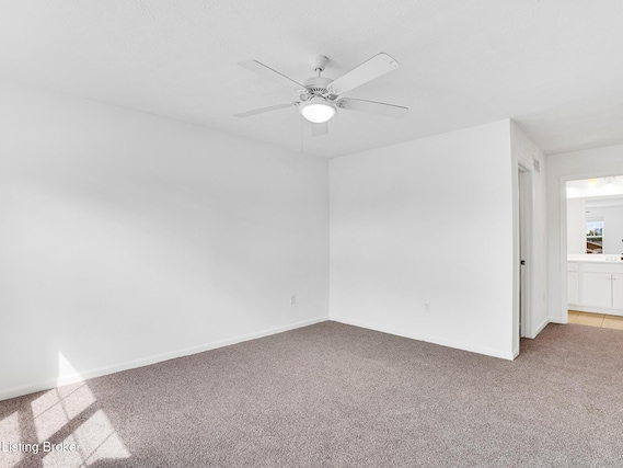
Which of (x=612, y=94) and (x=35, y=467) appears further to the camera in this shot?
(x=612, y=94)

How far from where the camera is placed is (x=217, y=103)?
10.3 feet

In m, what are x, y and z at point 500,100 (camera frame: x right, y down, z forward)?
(1.67, -1.18, 3.05)

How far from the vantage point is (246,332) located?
4175mm

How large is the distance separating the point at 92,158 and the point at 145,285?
126 centimetres

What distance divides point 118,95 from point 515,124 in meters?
3.87

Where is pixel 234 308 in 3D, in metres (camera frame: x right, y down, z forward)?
(-0.91, 0.88, 4.06)

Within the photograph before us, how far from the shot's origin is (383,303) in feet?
15.1

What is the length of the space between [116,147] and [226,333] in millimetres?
2269

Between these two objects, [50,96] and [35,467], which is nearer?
[35,467]

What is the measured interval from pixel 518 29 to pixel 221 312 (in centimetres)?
361

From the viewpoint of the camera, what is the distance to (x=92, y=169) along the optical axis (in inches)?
120

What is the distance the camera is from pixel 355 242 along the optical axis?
4.96 metres

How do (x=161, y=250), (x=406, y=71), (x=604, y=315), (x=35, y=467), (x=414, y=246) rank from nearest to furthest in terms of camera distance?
(x=35, y=467) → (x=406, y=71) → (x=161, y=250) → (x=414, y=246) → (x=604, y=315)

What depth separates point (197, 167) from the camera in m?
3.75

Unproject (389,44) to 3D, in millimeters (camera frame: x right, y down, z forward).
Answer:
(481, -1174, 2138)

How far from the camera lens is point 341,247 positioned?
5.14m

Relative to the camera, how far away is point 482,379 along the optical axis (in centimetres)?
302

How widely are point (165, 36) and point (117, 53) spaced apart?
0.44m

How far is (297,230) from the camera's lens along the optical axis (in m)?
4.83

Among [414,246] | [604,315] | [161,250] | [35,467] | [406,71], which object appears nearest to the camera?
[35,467]

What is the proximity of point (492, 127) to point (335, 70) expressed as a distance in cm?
210
